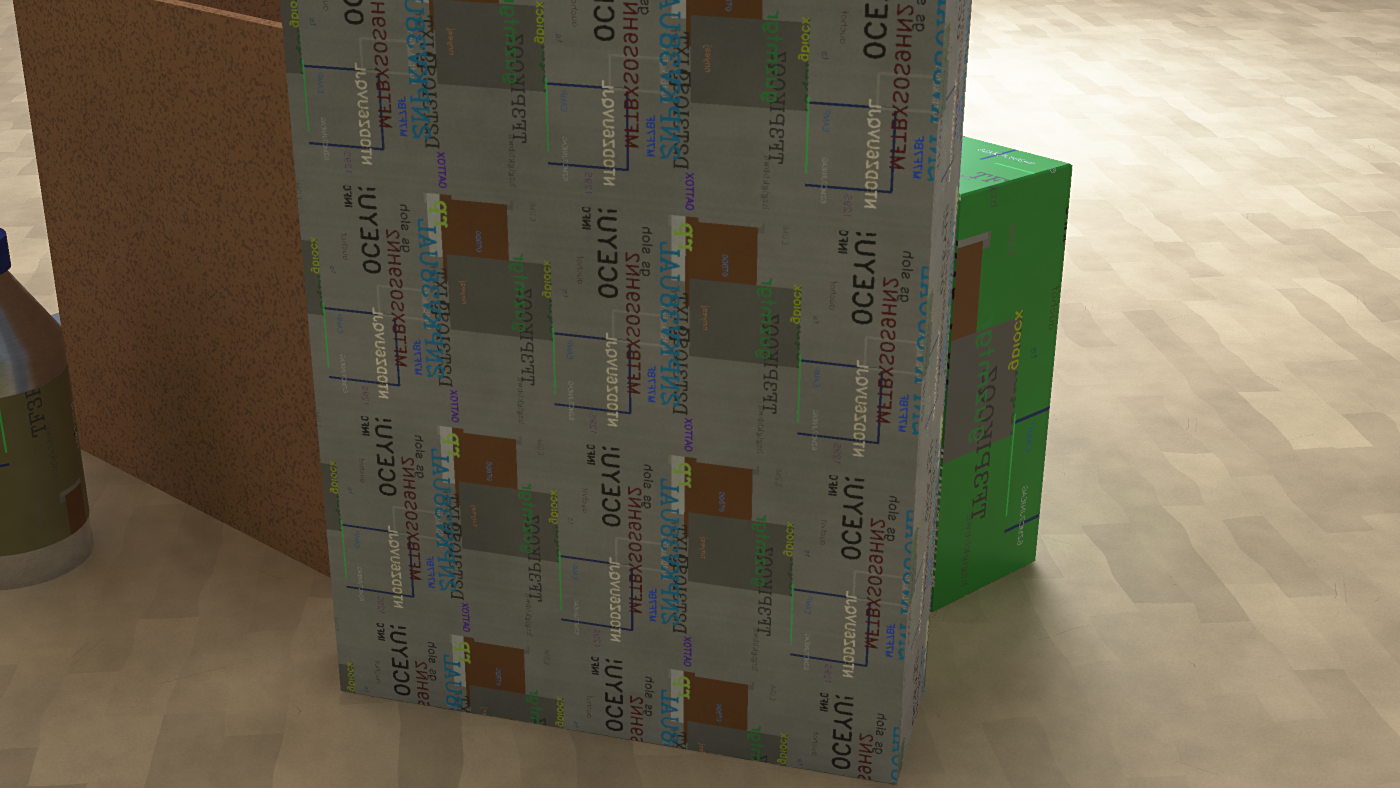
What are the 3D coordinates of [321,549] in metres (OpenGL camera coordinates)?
(-0.151, -0.062, -0.691)

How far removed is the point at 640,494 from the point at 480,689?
102 mm

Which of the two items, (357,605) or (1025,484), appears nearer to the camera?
(357,605)

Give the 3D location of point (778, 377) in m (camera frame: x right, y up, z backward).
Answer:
(0.024, 0.005, -0.523)

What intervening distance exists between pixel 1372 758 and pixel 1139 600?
0.119 metres

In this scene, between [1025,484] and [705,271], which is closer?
[705,271]

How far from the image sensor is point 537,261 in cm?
53.1

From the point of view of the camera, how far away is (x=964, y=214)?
609 mm

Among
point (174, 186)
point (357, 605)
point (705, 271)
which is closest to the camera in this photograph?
point (705, 271)

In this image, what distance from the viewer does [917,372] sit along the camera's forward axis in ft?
1.675

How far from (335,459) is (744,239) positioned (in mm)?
167

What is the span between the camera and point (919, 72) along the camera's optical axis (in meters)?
0.477

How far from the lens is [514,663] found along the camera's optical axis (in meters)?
0.591

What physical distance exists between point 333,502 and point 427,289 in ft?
0.294

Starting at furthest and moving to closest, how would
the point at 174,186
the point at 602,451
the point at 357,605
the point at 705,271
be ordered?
the point at 174,186 → the point at 357,605 → the point at 602,451 → the point at 705,271

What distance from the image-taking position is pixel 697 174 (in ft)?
1.659

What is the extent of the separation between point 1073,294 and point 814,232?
1.762 feet

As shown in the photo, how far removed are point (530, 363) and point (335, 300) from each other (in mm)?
68

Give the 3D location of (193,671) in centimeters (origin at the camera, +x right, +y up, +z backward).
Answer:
(-18.4, -10.1, -62.9)

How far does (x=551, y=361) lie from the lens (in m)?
0.543

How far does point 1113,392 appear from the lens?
2.866 ft

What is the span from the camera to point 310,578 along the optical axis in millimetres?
693

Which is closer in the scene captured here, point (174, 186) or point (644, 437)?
point (644, 437)
